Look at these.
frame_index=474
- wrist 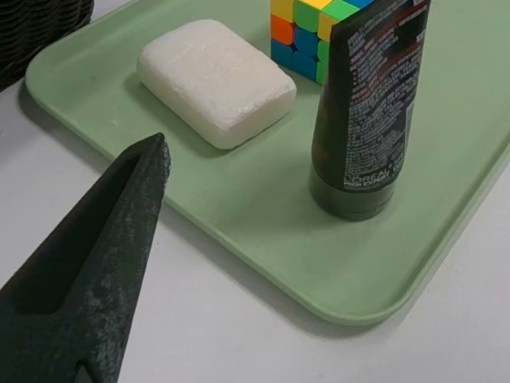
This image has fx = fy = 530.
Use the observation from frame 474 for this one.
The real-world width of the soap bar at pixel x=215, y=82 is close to 8.6 centimeters.
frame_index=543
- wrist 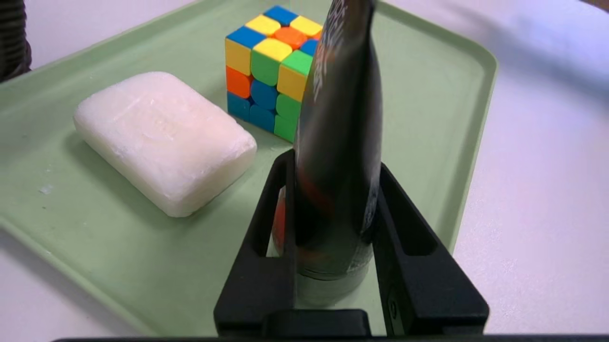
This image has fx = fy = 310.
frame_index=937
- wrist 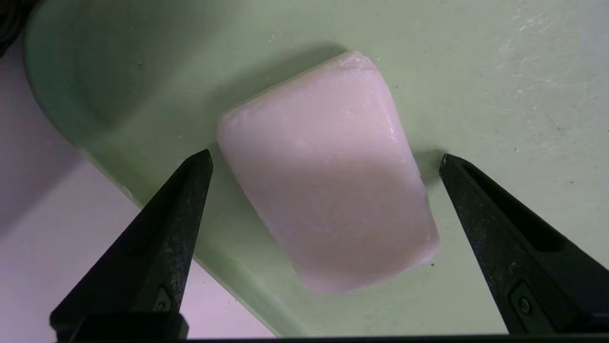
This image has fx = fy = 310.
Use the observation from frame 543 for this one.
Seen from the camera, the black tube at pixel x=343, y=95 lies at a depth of 7.6 centimeters.
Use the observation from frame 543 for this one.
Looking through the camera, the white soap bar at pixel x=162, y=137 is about 15.4 centimeters away.
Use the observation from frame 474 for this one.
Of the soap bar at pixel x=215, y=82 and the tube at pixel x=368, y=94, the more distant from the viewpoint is the soap bar.
